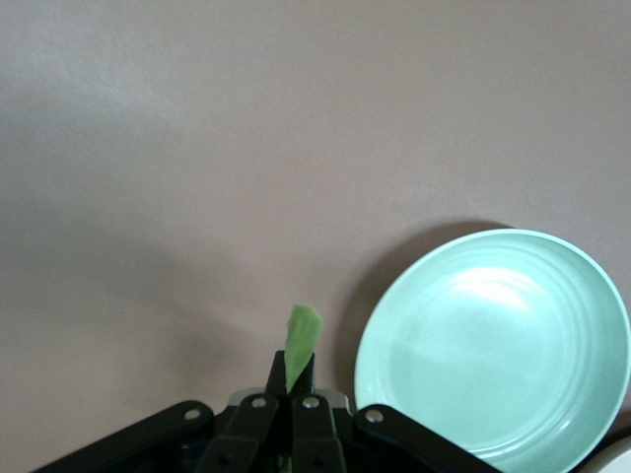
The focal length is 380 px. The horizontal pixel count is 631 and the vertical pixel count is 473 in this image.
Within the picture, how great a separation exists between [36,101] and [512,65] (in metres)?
0.305

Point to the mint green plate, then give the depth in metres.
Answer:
[497, 345], 0.276 metres

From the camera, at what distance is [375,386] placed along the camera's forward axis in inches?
10.01

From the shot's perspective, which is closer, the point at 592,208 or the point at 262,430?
the point at 262,430

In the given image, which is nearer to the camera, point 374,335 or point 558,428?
point 374,335

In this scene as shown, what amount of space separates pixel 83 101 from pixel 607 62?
0.348 m

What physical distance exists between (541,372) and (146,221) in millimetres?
301

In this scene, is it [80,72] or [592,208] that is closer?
[80,72]

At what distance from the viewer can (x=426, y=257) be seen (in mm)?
239

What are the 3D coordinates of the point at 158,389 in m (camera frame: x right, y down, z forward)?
(-0.110, 0.103, 0.261)

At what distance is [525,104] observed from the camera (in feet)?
0.856

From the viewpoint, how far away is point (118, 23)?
0.750 ft

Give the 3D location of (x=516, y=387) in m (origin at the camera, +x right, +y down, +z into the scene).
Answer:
(0.147, 0.109, 0.281)

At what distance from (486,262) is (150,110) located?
9.54 inches

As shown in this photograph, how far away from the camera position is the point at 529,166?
267 millimetres

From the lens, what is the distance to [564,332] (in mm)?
281

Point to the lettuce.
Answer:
(301, 340)

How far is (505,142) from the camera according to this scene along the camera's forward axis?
0.862 feet

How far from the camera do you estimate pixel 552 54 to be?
0.258m
